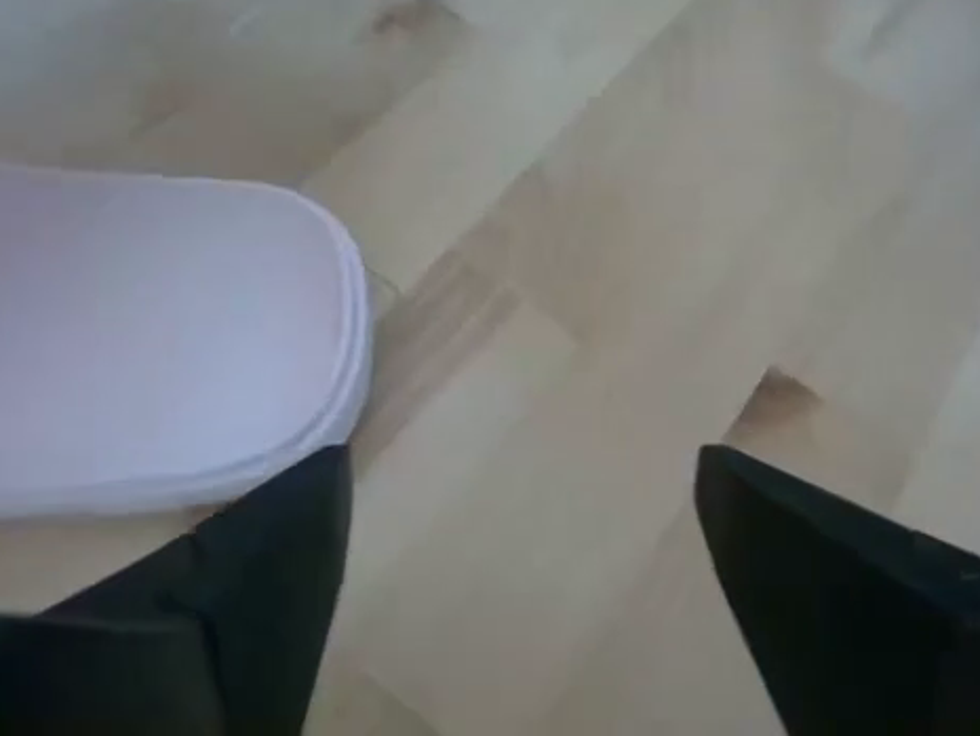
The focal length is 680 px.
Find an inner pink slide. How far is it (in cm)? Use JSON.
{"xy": [83, 336], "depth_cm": 15.5}
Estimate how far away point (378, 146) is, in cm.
22.0
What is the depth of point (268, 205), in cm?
17.1
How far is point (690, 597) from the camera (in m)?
0.174
